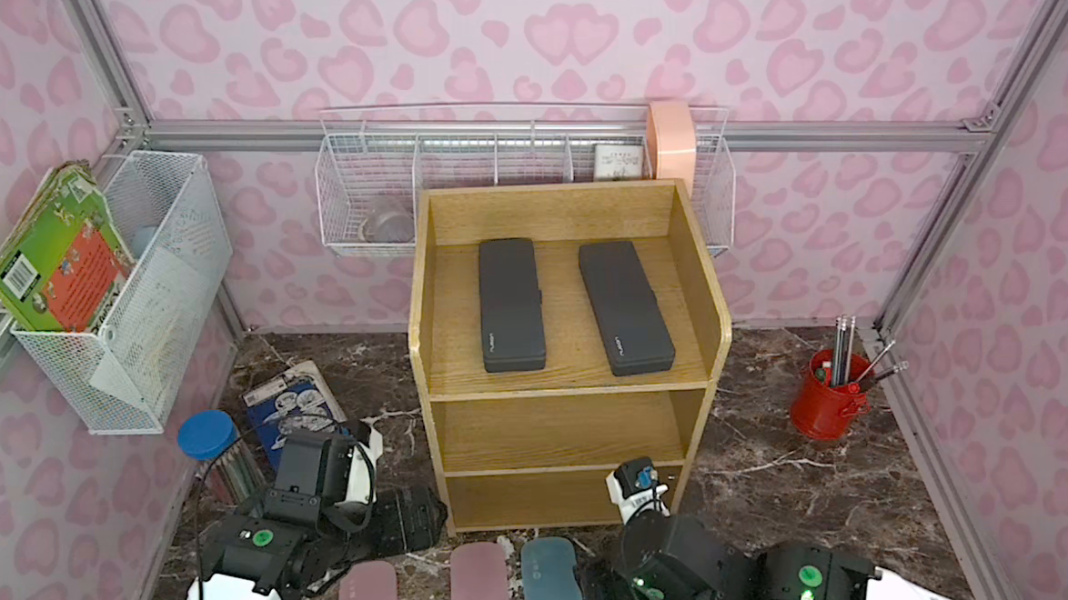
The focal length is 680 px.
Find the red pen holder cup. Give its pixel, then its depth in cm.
(830, 396), 102.7 cm
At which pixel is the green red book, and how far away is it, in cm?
(62, 262), 73.3 cm
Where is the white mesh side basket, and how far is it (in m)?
(124, 375), 0.736 m
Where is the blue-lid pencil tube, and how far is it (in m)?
(228, 473), 0.875 m
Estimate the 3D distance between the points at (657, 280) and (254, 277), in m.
0.735
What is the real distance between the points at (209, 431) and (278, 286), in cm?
43.4
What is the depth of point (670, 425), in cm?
88.5
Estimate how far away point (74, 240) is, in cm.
74.6
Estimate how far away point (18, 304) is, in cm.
67.6
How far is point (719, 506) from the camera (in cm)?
99.9
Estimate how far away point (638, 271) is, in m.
0.819
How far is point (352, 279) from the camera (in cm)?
119.5
